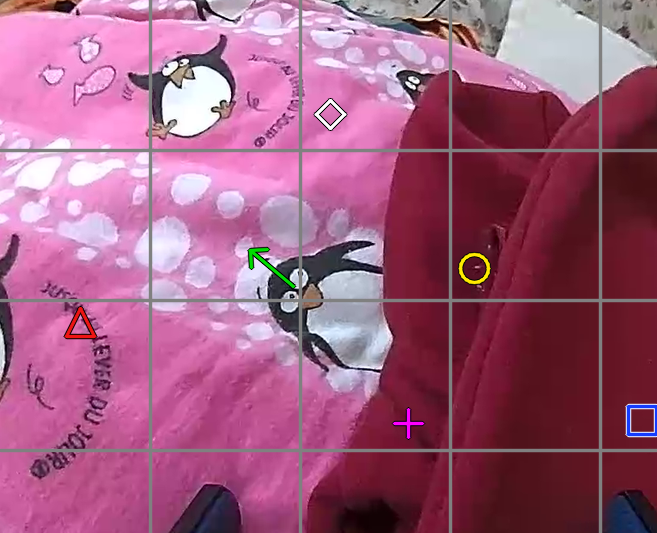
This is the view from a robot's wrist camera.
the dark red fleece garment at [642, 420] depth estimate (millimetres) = 119
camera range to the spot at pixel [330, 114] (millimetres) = 191
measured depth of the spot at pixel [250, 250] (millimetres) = 164
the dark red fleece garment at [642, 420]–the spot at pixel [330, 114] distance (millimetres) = 146
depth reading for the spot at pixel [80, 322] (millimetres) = 124
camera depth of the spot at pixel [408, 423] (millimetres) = 120
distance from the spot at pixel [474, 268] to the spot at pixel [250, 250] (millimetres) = 68
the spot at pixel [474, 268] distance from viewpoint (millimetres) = 141
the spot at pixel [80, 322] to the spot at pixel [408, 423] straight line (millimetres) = 86
